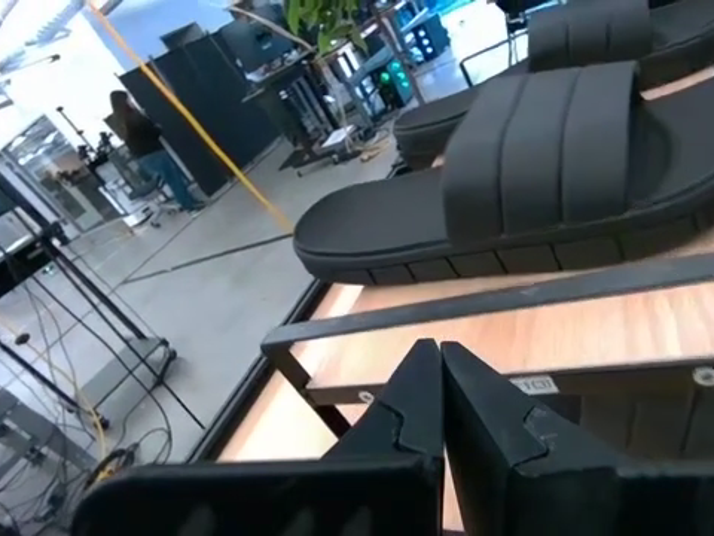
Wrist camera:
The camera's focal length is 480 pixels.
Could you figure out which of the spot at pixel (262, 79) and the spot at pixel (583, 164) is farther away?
The spot at pixel (262, 79)

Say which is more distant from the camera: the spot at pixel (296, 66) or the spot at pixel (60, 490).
The spot at pixel (296, 66)

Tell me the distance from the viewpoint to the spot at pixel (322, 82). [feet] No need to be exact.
14 ft

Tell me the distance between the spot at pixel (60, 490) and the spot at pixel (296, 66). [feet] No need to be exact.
11 ft

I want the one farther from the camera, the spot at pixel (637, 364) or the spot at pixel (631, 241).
The spot at pixel (631, 241)

